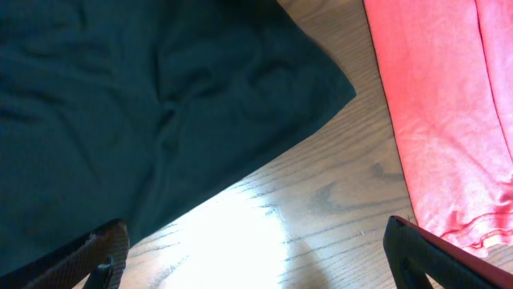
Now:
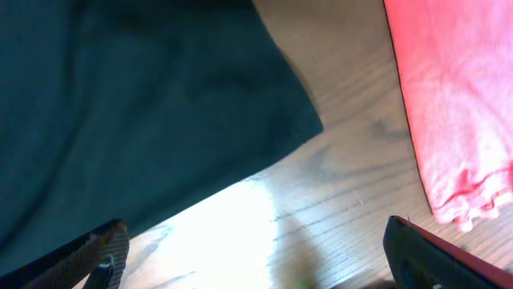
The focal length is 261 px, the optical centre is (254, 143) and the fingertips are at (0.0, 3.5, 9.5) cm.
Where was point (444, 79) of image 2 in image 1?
[431, 133]
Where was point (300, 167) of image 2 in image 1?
[310, 198]
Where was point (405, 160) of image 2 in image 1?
[401, 198]
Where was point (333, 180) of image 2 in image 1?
[338, 211]
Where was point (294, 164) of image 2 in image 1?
[306, 194]
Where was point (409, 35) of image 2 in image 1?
[400, 99]
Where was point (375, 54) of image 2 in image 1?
[373, 111]
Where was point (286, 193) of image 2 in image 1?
[298, 220]
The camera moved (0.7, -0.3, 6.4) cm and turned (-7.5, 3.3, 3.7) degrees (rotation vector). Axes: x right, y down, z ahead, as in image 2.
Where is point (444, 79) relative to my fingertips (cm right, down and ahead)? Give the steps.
Same point in image 1: (431, 133)
Lens distortion: small
Without the rotation = (431, 133) rotated by (7.5, -3.3, -3.7) degrees = (410, 89)
Shift in x = 410 − 444 = -34 px
Pixels from centre = 410 − 254 = 156 px
Depth = (focal length × move right − pixels from centre × move ahead) ÷ shift = (261 × 0.7 − 156 × 6.4) ÷ (-34) = (182.7 − 998.4) ÷ (-34) = -815.7 ÷ (-34) = 24.0 cm
Right of the camera ≈ 17.7 cm
Down from the camera ≈ -6.0 cm
From the fingertips = (right, down, depth) − fingertips = (17.7, -6.0, 24.0) − (0.0, 3.5, 9.5) = (17.7, -9.5, 14.5) cm
Is that point where the fingertips would close? no
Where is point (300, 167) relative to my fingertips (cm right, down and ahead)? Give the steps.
Same point in image 1: (310, 198)
Lens distortion: small
Without the rotation = (310, 198) rotated by (7.5, -3.3, -3.7) degrees = (296, 160)
Shift in y = 160 − 167 = -7 px, too small to triangulate
Estimated depth ≈ 25.1 cm
Right of the camera = (x − centre x) × depth ÷ focal length = (300 − 254) × 25.1 ÷ 261 = 4.4 cm
Down from the camera = (y − centre y) × depth ÷ focal length = (167 − 143) × 25.1 ÷ 261 = 2.3 cm
From the fingertips = (right, down, depth) − fingertips = (4.4, 2.3, 25.1) − (0.0, 3.5, 9.5) = (4.4, -1.2, 15.6) cm
Is that point where the fingertips would close? no
